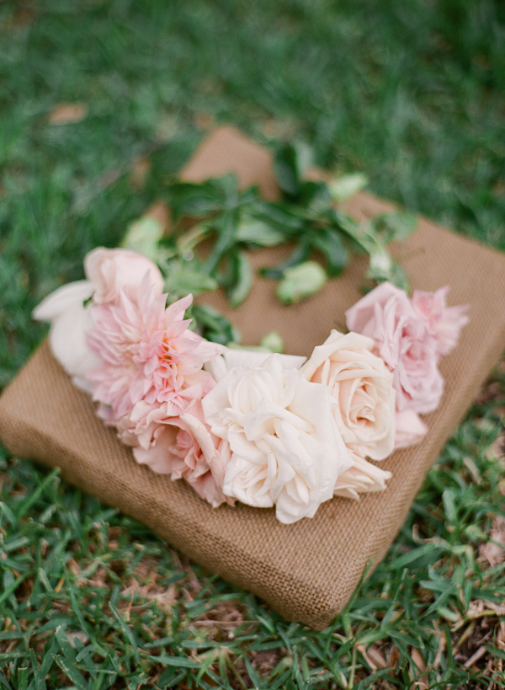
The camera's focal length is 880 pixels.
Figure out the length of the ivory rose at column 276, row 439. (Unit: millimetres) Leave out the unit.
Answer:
86
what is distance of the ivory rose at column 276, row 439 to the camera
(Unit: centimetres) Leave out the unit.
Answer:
45.1
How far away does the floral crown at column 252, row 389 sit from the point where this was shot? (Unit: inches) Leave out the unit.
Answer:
18.1
